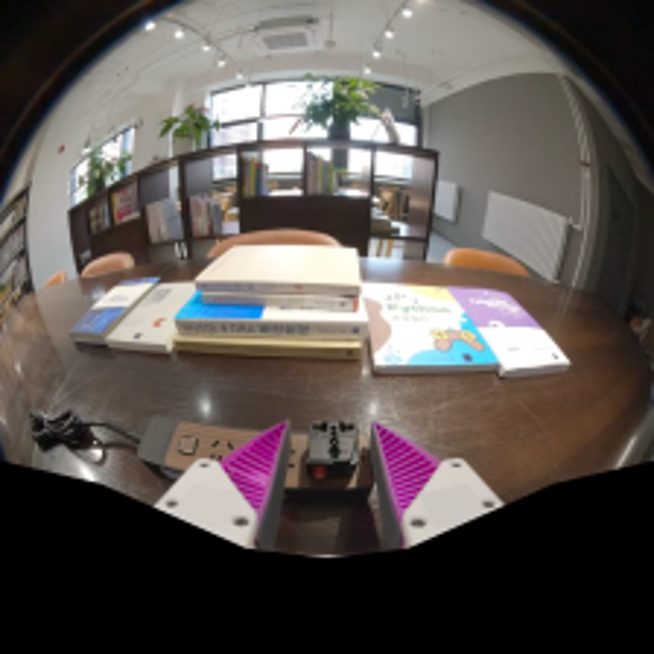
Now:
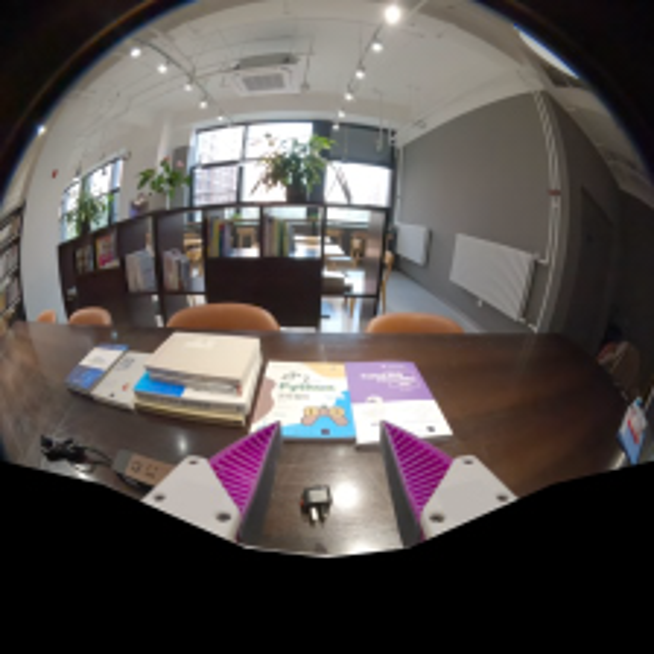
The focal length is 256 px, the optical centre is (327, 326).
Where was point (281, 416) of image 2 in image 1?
[406, 341]
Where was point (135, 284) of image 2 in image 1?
[158, 234]
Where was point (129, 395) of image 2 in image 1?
[166, 331]
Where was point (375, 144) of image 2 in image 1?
[401, 102]
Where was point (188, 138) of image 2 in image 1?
[203, 100]
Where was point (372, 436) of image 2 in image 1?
[516, 362]
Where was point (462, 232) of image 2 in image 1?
[495, 190]
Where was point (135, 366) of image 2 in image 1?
[173, 296]
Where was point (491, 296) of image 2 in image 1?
[526, 255]
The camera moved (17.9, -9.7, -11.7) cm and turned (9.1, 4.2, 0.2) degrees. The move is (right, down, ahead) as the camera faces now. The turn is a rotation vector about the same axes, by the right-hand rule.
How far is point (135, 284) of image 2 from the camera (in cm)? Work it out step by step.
In image 1: (158, 234)
Lens distortion: too large to triangulate
Estimated depth: about 158.4 cm
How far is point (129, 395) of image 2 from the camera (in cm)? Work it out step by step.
In image 1: (166, 331)
Lens distortion: too large to triangulate
Estimated depth: about 44.2 cm
